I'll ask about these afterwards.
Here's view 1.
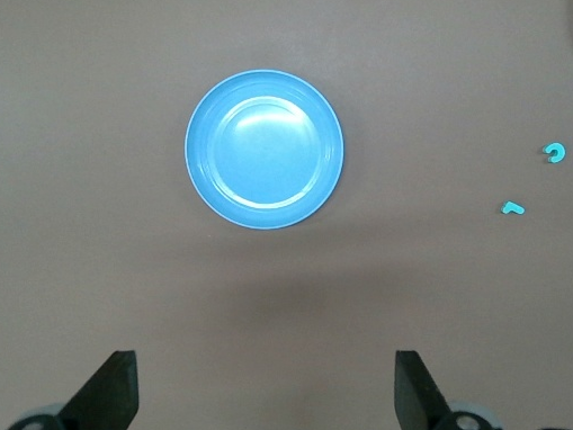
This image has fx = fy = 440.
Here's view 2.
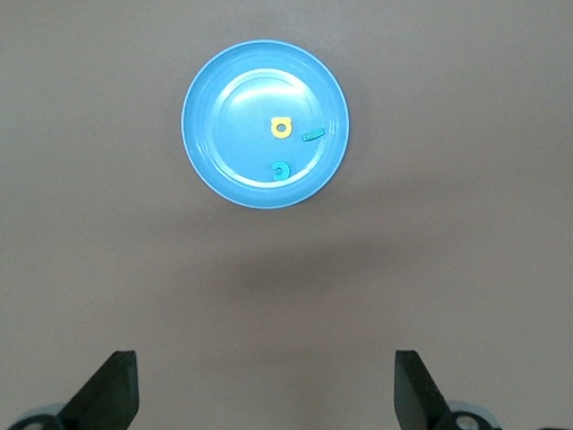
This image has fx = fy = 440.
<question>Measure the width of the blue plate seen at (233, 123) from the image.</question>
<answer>19.9 cm</answer>
